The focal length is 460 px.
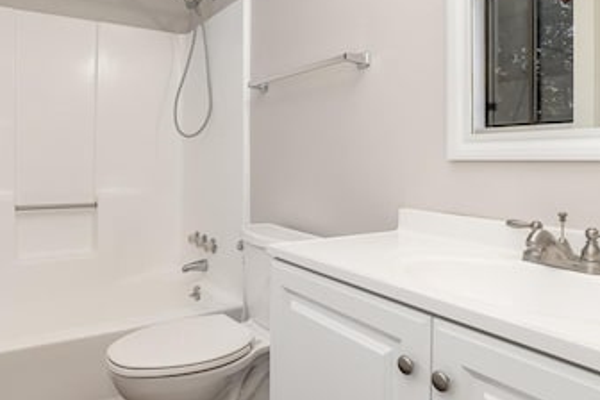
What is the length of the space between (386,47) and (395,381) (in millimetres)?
951

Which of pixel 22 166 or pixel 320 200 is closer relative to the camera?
pixel 320 200

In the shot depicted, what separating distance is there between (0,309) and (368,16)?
2.15m

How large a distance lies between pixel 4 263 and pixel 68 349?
0.85 metres

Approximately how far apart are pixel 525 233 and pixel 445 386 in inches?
19.2

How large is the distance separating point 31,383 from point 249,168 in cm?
120

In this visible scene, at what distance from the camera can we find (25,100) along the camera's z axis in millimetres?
2267

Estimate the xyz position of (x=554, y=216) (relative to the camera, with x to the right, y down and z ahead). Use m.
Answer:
(0.55, 0.03, 1.05)

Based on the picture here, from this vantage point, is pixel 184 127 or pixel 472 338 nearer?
pixel 472 338

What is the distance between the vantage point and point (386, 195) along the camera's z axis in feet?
4.74

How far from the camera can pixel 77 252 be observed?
8.24 ft

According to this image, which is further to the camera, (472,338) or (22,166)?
(22,166)

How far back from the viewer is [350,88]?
154 centimetres

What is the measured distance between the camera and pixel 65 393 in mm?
1775

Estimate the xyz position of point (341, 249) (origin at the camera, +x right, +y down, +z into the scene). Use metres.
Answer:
(0.10, 0.11, 1.14)

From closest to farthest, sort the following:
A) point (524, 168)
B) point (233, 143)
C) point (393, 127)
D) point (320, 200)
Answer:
point (524, 168), point (393, 127), point (320, 200), point (233, 143)

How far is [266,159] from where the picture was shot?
2.02 meters

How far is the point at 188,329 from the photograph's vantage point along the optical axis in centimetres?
162

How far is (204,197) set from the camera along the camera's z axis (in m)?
2.55

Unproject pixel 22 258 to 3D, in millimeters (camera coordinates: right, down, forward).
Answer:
(-1452, 293, 2346)

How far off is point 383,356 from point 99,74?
2.26 metres

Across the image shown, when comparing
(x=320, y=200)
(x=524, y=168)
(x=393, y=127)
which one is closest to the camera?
(x=524, y=168)

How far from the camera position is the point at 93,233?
2.56 meters
